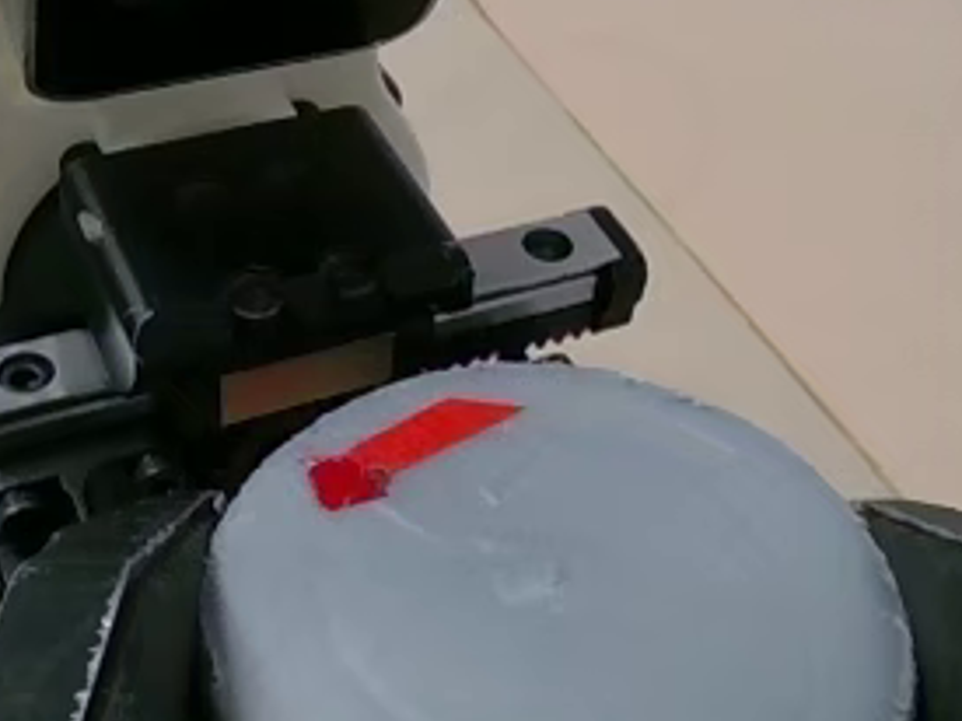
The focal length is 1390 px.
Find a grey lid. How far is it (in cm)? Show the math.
Location: (554, 642)
Opposite edges: (218, 679), (911, 679)
Span in the image = 911 - 218 = 693 px
Physical span ≈ 4.4 cm
Depth = focal length × physical span / span in the image = 1390 × 4.4 / 693 = 8.8 cm
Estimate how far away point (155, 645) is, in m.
0.082
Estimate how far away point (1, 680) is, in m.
0.072
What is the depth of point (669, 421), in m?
0.105
